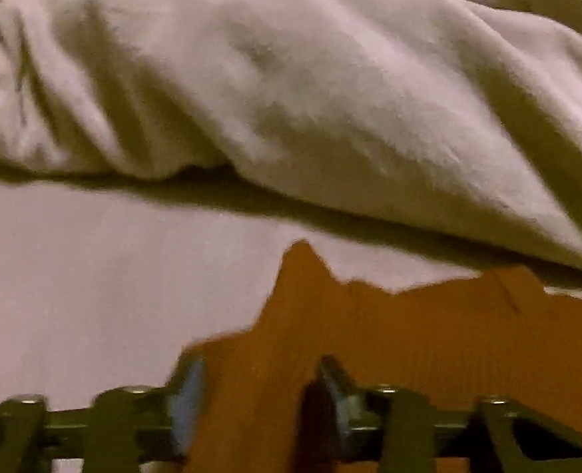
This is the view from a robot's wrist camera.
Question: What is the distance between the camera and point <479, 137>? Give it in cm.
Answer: 24.0 centimeters.

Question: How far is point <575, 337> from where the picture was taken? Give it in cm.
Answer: 21.3 centimeters.

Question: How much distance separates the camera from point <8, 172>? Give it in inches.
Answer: 11.4 inches.

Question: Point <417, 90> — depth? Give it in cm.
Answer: 24.0 centimeters.

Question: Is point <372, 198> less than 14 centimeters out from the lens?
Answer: No.

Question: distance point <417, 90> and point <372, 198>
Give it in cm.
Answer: 6.2 centimeters.

